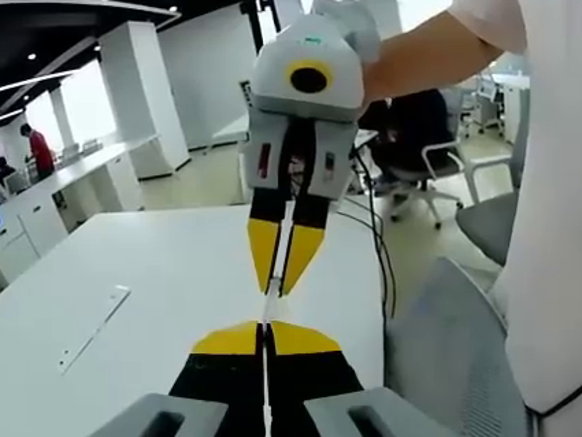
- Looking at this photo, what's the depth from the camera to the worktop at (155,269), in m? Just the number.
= 0.70
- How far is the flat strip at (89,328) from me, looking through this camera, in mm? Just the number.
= 510
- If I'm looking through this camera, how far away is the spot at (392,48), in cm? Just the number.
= 25
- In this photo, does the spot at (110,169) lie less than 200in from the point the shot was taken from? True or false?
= True.
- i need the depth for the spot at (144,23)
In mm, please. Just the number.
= 3248
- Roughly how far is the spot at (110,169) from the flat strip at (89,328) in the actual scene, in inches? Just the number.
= 107
